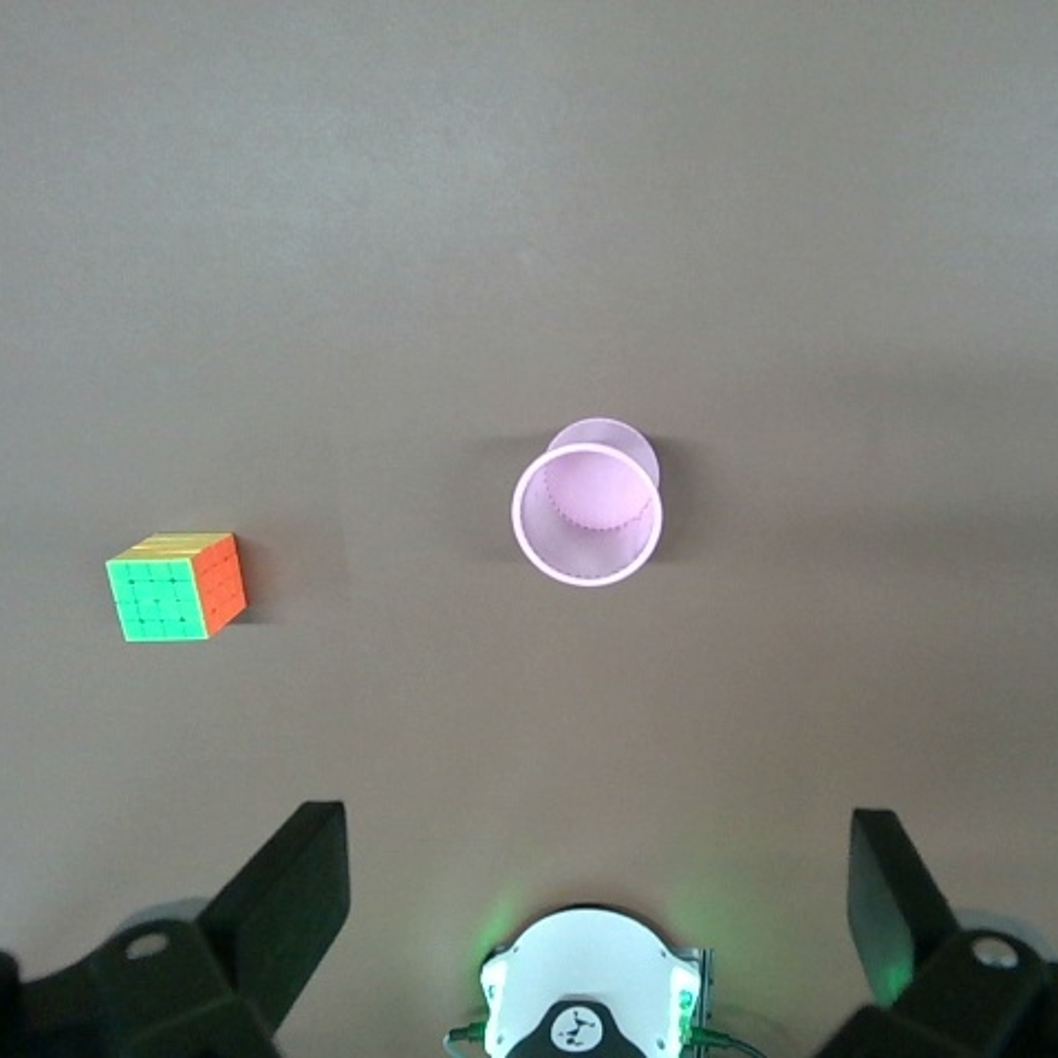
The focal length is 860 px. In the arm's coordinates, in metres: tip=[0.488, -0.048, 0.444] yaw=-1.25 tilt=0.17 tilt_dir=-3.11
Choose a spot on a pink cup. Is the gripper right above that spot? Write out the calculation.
Pink cup: pixel (589, 516)
Going straight down, the gripper lands at: (667, 468)
Offset right in the picture ≈ -0.055 m
Offset up in the picture ≈ -0.032 m
Picture right, in the arm's axes = (cos(yaw), sin(yaw)) = (cos(-1.25), sin(-1.25)) = (0.315, -0.949)
Picture up, in the arm's axes = (-sin(yaw), cos(yaw)) = (0.949, 0.315)
Move = offset right · picture right + offset up · picture up = -0.055 · (0.315, -0.949) + (-0.032) · (0.949, 0.315) = (-0.048, 0.042) m
Target = tip + move = (0.488, -0.048) + (-0.048, 0.042) = (0.440, -0.006) m
Distance to move = √((-0.048)² + 0.042²) = 0.064 m
Lined up (within 0.02 m)? 0.064 ≥ 0.02, so no
